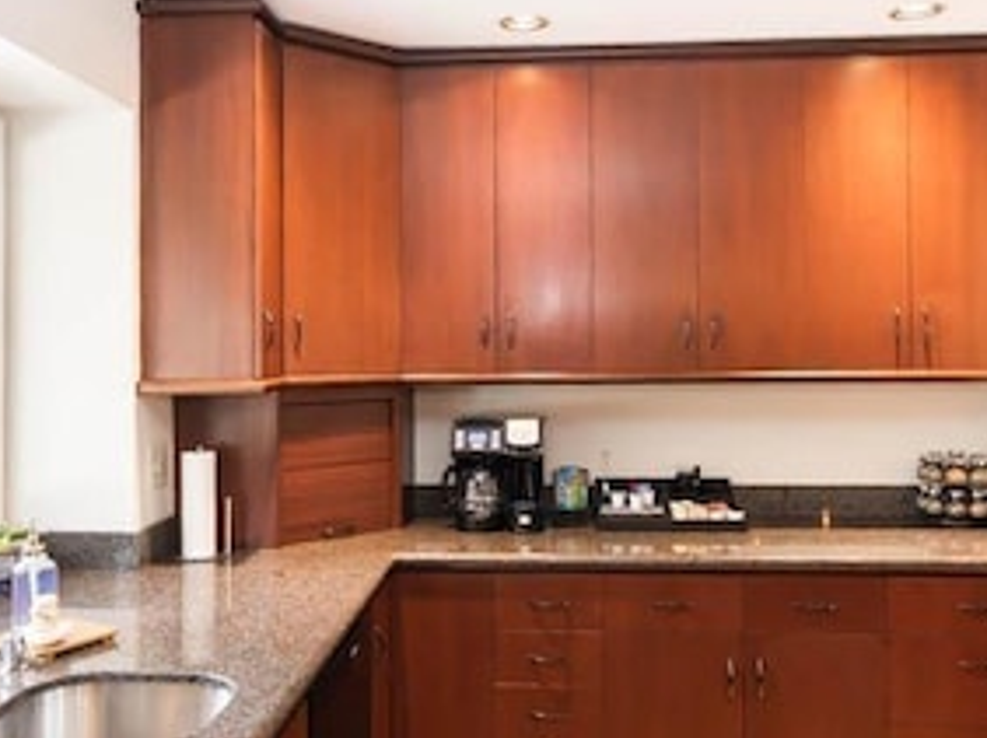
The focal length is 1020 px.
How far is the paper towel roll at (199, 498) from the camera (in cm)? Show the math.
Endpoints: (199, 447), (199, 562)
Real span ≈ 31.9 cm
Apparent span = 562 - 447 = 115 px
Depth = focal length * real span / apparent span = 1020 * 31.9 / 115 = 282.9 cm
